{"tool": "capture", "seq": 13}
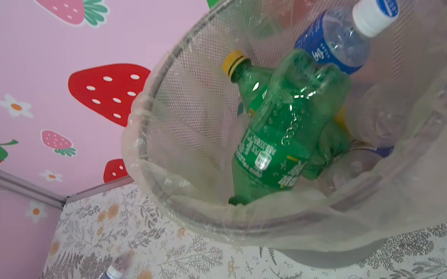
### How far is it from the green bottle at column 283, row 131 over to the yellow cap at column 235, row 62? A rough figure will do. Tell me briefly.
The distance is about 127 mm.

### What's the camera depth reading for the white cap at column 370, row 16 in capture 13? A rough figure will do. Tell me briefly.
Its depth is about 211 mm.

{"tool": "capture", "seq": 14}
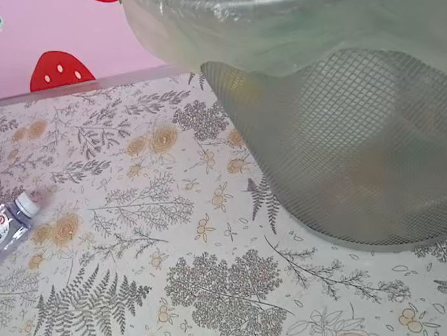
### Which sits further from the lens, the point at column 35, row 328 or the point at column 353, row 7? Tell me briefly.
The point at column 35, row 328 is farther.

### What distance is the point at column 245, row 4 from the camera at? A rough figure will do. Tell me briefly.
190 mm or so.

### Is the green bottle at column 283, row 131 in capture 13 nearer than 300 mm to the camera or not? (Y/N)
Y

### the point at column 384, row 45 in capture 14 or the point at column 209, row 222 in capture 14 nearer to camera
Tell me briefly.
Closer: the point at column 384, row 45 in capture 14

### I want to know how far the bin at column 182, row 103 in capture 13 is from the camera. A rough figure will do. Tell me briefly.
312 mm.

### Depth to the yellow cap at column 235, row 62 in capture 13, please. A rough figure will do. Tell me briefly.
It's 297 mm away.

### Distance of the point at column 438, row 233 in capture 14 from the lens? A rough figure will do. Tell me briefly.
Looks like 375 mm.

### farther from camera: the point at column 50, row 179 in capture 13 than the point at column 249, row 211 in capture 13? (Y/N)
Y

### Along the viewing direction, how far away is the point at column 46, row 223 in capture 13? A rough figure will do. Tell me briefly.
Looks like 774 mm.

